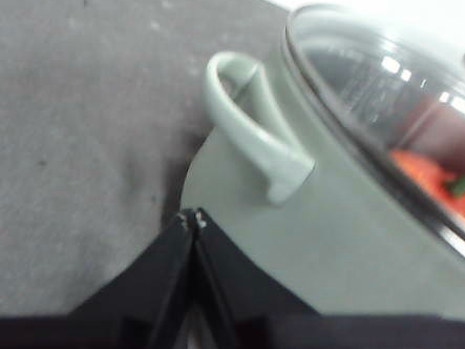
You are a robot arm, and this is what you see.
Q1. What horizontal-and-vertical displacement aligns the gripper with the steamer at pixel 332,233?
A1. right 51 mm and down 25 mm

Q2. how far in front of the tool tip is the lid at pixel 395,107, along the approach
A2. 201 mm

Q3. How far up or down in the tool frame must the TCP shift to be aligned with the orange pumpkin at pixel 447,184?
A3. down 63 mm

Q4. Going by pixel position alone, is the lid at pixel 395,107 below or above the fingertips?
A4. above

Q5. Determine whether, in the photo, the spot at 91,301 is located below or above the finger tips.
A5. below

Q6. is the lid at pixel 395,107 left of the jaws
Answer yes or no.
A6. no

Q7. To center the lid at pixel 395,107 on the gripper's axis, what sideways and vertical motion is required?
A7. right 140 mm and down 31 mm

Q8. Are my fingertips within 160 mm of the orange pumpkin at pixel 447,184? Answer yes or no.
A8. no

